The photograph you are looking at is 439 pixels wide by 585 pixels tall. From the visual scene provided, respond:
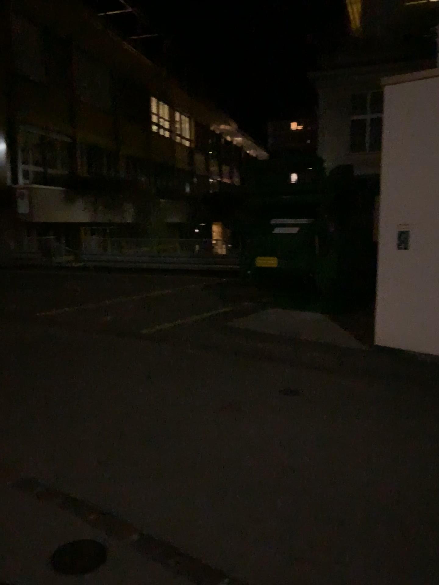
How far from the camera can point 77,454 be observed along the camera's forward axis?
11.3 ft

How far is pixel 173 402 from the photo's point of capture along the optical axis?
450cm

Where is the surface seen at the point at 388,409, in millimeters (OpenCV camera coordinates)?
(1550, 1121, 4445)

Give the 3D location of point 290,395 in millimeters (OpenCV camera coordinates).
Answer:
(700, 1066, 4758)

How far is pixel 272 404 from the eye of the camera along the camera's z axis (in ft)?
14.8

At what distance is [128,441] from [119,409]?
67cm

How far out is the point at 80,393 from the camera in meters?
4.68

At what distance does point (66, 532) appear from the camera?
2541 mm

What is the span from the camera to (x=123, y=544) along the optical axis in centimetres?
246

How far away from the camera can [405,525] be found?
269cm

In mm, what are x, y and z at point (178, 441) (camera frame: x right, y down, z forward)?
(-303, 1171, 3684)

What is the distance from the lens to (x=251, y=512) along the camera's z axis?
2771 millimetres

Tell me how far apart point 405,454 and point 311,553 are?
1.42 m

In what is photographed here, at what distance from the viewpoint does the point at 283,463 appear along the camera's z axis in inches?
132

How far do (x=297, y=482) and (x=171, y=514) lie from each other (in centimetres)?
85
